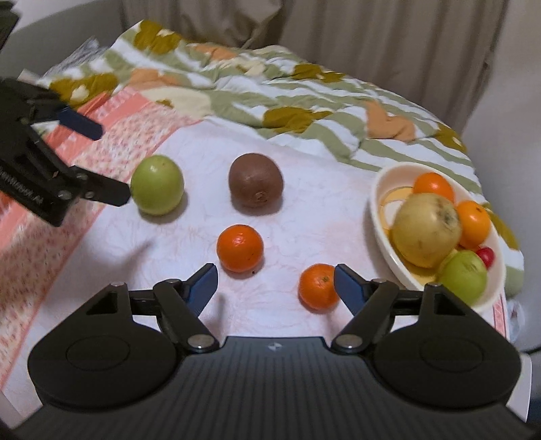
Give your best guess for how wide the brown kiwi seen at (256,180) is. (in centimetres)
approx. 4.9 cm
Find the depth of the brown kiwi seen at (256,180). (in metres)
approx. 0.225 m
